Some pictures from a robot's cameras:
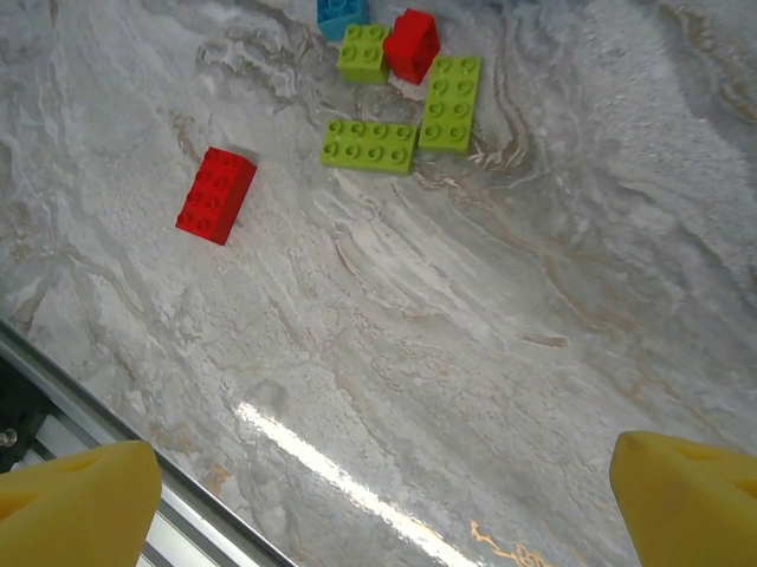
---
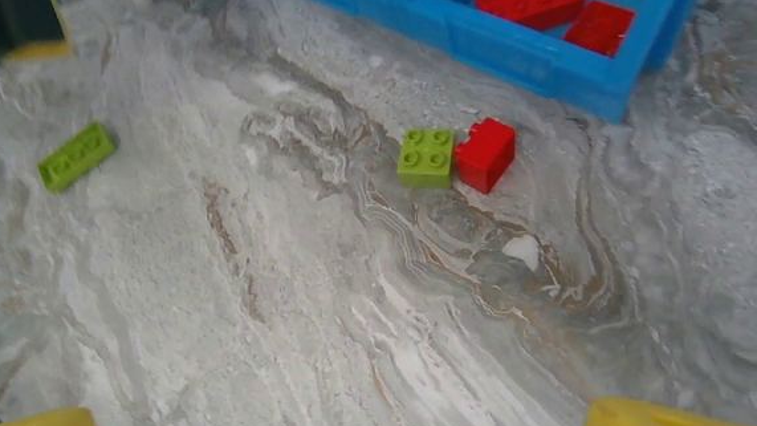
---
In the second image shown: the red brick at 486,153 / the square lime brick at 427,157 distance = 1.5 inches
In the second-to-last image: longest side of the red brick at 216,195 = 2.5 inches
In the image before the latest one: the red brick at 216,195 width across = 1.4 inches
